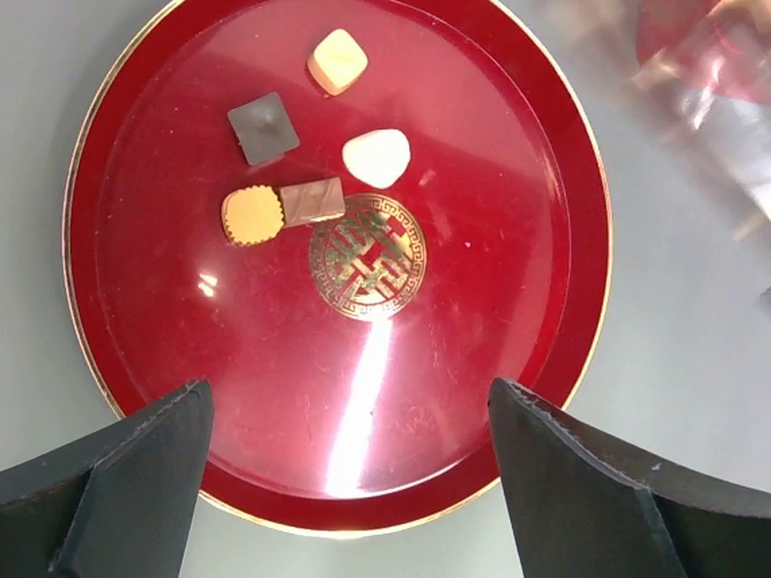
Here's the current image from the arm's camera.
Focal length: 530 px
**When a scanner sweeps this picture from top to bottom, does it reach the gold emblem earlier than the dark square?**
no

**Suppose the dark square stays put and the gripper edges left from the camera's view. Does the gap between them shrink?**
yes

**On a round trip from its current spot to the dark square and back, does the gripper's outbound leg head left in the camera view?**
yes

